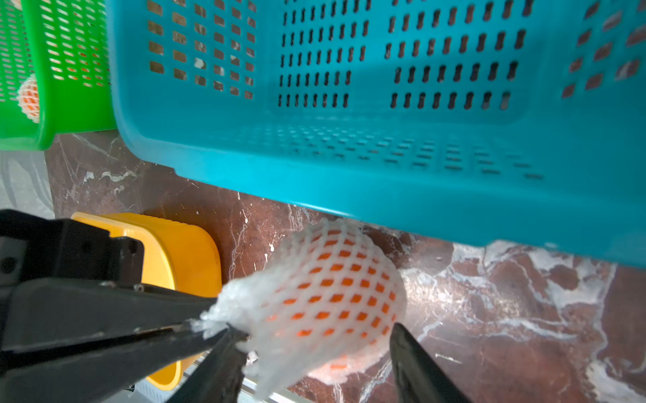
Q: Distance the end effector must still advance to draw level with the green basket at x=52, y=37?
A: Close to 200 mm.
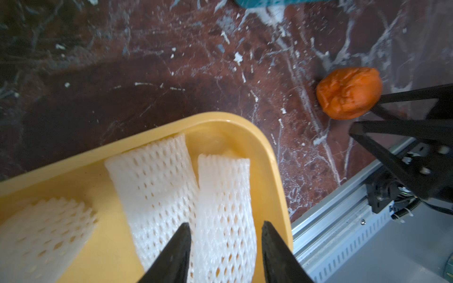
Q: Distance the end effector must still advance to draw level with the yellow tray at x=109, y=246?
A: Close to 26 mm.
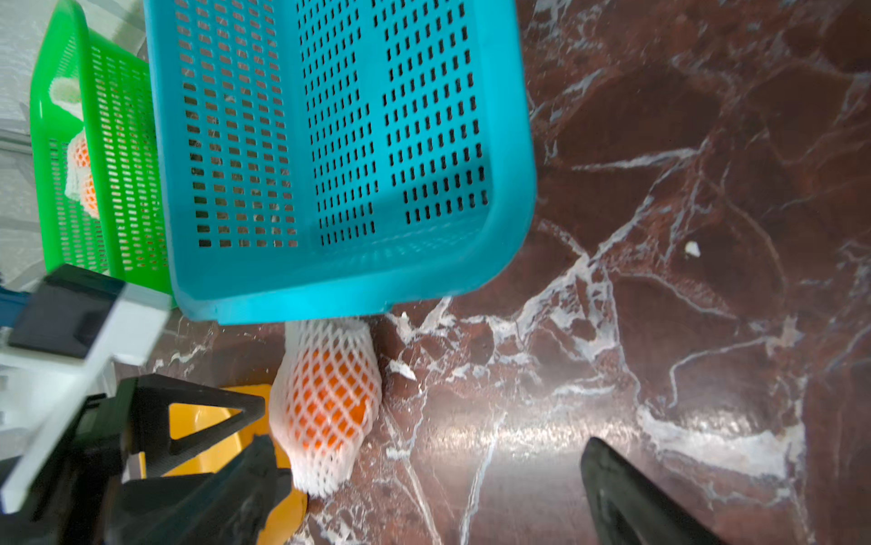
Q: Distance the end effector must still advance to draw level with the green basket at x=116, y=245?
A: Close to 230 mm.
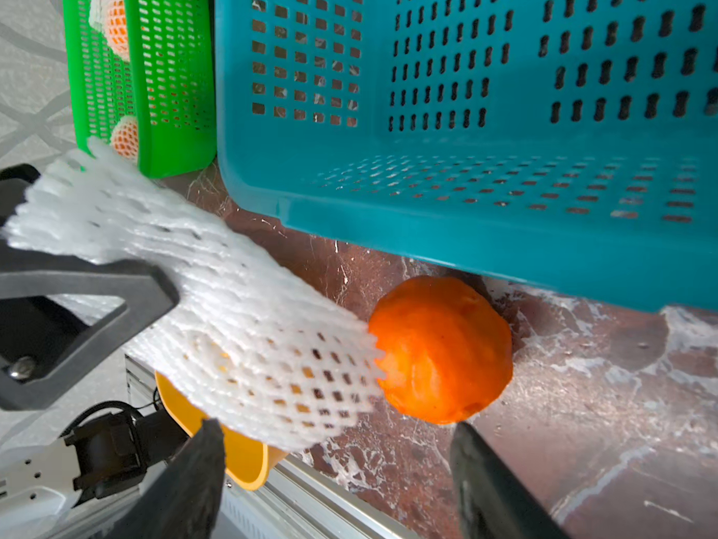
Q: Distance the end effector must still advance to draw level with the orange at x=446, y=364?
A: Close to 57 mm.
